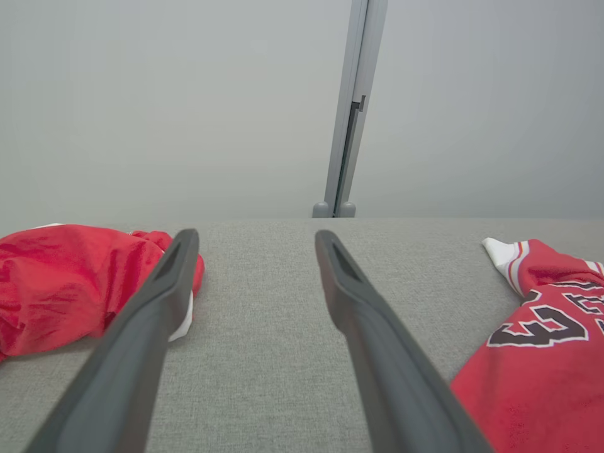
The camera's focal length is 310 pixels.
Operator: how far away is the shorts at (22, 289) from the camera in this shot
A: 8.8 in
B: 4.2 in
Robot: A
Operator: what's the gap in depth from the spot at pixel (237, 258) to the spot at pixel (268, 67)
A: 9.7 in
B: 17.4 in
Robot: A
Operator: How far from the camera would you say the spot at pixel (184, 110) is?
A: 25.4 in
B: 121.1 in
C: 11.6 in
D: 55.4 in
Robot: A
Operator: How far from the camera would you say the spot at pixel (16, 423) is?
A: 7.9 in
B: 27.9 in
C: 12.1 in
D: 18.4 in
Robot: A
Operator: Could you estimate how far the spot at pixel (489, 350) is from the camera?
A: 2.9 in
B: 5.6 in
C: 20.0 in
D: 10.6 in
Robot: D
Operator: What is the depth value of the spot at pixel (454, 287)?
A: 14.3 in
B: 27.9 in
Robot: A
